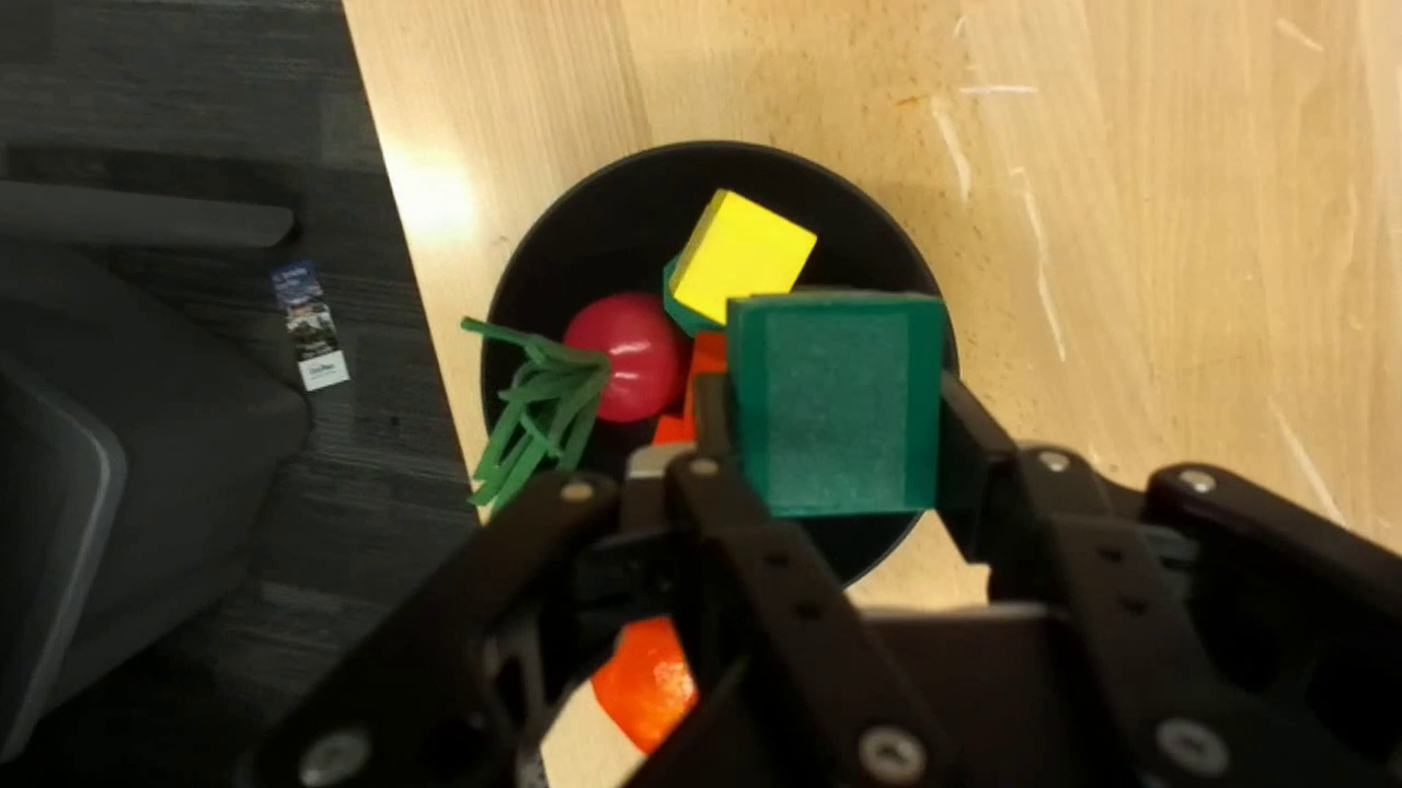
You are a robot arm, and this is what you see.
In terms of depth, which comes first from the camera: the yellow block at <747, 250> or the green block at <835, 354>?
the green block
